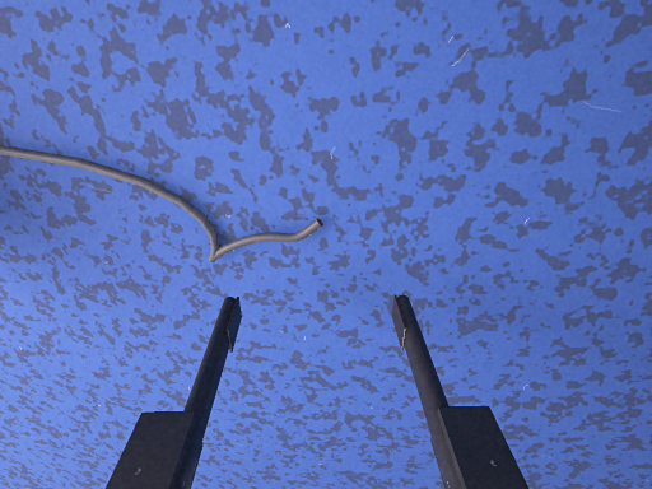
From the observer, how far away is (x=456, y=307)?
19.8 cm

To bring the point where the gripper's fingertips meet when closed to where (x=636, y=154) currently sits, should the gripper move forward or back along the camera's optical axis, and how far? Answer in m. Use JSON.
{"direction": "back", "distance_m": 0.027}

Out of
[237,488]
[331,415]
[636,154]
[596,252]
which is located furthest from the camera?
[237,488]

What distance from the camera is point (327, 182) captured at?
0.172 meters

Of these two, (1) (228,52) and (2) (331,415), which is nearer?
(1) (228,52)

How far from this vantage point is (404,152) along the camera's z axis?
15.9 centimetres

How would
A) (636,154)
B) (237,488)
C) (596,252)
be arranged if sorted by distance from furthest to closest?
(237,488) → (596,252) → (636,154)

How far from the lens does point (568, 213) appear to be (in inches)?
6.36

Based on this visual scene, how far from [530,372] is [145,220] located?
244 mm

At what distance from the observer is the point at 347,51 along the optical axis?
142 millimetres

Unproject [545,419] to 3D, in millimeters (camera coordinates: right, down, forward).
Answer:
(145, 116, 234)

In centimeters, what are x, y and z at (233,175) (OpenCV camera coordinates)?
(-4.6, -3.5, 17.7)

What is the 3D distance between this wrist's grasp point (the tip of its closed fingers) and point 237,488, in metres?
0.291

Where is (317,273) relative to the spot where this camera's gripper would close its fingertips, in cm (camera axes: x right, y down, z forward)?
(0.0, -1.4, 2.9)

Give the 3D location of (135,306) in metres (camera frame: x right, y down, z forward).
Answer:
(-0.128, 0.042, 0.238)

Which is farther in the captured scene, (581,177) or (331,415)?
(331,415)

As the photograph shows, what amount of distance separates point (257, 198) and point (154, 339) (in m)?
0.145

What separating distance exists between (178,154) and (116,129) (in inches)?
1.28

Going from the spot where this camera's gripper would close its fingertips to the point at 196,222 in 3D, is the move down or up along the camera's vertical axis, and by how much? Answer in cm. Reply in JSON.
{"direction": "up", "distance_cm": 4.2}

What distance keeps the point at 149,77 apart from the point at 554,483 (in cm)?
37.6

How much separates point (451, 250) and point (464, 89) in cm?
7.6

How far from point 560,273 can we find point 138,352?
280 mm

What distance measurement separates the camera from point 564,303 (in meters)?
0.186

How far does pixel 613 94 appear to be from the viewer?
136mm

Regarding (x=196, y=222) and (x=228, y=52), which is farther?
(x=196, y=222)

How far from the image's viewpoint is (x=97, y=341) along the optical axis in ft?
0.867

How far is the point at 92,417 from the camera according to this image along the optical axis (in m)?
0.323
